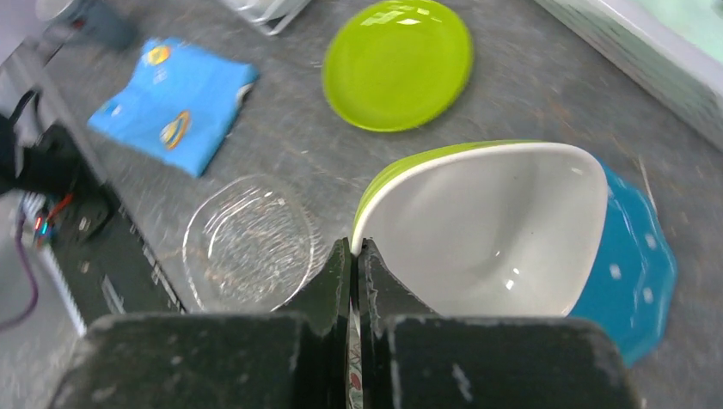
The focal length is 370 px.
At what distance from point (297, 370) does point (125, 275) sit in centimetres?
48.9

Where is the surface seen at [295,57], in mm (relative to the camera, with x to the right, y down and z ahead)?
(-78, -174, 437)

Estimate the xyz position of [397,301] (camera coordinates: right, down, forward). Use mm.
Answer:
(8, 22, 84)

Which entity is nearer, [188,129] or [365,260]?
[365,260]

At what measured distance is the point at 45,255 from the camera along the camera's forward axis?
482 mm

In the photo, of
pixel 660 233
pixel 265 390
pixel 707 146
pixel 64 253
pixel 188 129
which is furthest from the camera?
pixel 64 253

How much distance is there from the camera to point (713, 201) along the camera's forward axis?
281mm

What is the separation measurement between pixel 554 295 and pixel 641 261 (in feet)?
0.556

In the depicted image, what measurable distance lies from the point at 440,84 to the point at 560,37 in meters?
0.118

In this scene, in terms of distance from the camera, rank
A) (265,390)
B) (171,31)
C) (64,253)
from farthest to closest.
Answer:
(171,31), (64,253), (265,390)

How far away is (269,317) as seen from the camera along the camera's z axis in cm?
3.4

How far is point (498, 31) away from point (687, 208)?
225mm

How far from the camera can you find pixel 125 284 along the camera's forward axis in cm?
43.0

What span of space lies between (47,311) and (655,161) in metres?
0.671

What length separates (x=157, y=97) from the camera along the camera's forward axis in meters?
0.473

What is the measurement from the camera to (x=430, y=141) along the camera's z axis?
36.2 cm

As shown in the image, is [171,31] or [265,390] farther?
[171,31]

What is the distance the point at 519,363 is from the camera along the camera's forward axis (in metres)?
0.031

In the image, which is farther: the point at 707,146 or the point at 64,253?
the point at 64,253

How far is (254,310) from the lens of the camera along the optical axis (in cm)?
37.6

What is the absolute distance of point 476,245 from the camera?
0.559ft

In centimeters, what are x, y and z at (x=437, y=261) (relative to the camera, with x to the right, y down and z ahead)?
(3.5, 2.6, 17.1)

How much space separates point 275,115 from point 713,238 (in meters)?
0.412
